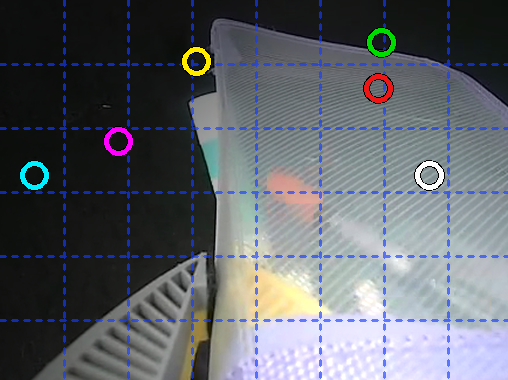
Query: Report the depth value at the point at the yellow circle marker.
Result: Roughly 26.3 centimetres
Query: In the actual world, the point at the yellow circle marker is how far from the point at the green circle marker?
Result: Roughly 9.4 centimetres
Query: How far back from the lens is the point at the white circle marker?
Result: Roughly 20.9 centimetres
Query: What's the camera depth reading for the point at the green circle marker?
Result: Roughly 26.8 centimetres
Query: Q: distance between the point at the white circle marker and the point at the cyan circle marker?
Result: Roughly 18.1 centimetres
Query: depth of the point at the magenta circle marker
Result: Roughly 26.1 centimetres
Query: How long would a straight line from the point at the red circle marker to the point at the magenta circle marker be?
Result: Roughly 12.7 centimetres
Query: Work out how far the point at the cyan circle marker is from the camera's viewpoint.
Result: Roughly 25.8 centimetres
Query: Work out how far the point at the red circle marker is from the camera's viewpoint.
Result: Roughly 24.8 centimetres
